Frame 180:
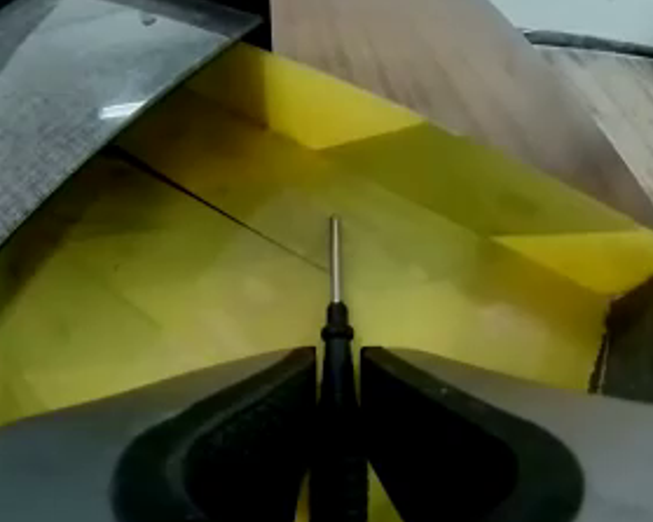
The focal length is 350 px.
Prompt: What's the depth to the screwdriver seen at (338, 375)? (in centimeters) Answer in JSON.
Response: {"result_cm": 11.2}

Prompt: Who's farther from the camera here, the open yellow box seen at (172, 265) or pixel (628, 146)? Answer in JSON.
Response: {"result": "pixel (628, 146)"}

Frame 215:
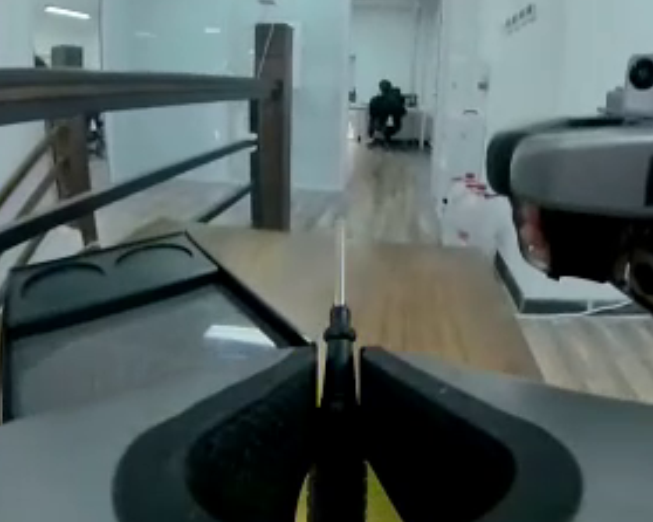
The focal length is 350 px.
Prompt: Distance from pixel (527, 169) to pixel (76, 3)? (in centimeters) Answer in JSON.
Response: {"result_cm": 435.3}

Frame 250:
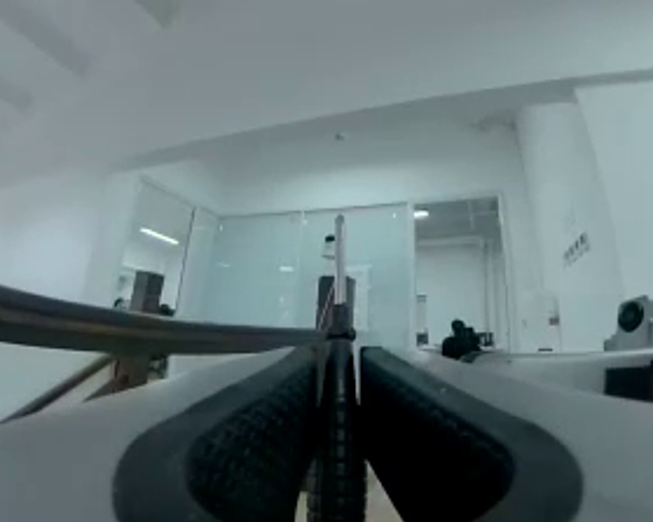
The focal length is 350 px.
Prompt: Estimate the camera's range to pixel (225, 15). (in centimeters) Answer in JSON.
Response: {"result_cm": 272.2}

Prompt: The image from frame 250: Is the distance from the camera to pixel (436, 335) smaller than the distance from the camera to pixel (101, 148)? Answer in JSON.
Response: {"result": false}

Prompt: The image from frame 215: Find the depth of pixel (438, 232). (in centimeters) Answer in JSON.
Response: {"result_cm": 275.1}

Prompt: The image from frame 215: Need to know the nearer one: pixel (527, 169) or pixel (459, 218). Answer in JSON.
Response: {"result": "pixel (527, 169)"}

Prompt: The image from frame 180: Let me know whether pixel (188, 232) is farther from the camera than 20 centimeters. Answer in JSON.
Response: {"result": false}

